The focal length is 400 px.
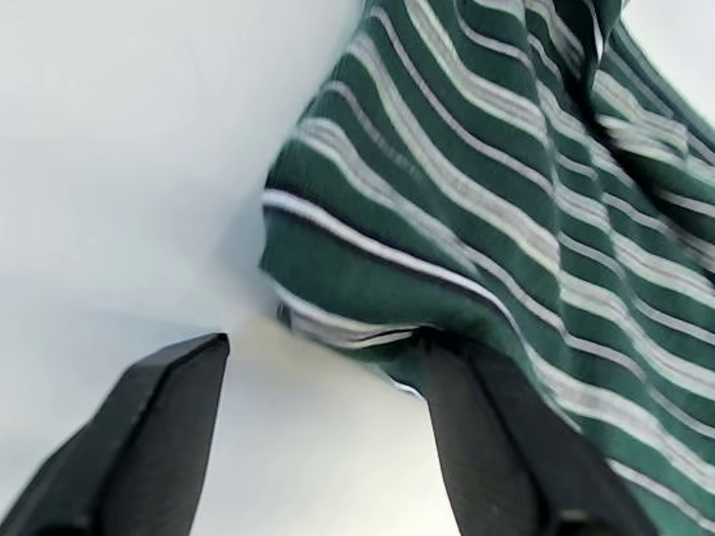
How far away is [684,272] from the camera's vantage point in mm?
195

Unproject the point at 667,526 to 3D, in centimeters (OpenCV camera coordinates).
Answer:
(11.8, 9.8, 14.9)

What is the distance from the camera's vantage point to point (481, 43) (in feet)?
0.510

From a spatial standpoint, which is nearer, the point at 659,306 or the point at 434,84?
the point at 434,84

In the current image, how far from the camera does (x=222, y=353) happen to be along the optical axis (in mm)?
83

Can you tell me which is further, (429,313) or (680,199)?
(680,199)

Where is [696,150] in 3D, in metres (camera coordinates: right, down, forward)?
(0.172, -0.059, 0.215)

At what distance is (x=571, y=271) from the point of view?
16.6 centimetres

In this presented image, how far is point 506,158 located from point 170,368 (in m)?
0.130

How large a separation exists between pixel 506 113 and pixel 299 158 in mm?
96

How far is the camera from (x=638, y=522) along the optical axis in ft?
0.162

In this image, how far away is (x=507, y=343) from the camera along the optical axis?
0.088 m

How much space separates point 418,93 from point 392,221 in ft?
0.198

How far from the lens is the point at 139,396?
6.2 centimetres

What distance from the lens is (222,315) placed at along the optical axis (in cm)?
10.1

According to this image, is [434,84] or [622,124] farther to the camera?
[622,124]

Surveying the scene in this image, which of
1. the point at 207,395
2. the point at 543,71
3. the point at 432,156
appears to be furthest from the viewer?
the point at 543,71

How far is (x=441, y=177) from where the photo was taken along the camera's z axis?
133mm

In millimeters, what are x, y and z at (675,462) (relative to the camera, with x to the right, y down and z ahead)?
(131, 80, 166)

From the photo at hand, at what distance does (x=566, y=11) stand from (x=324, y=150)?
0.157m

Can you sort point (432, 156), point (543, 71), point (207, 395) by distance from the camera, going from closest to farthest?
point (207, 395)
point (432, 156)
point (543, 71)

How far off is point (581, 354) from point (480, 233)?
6.6 cm
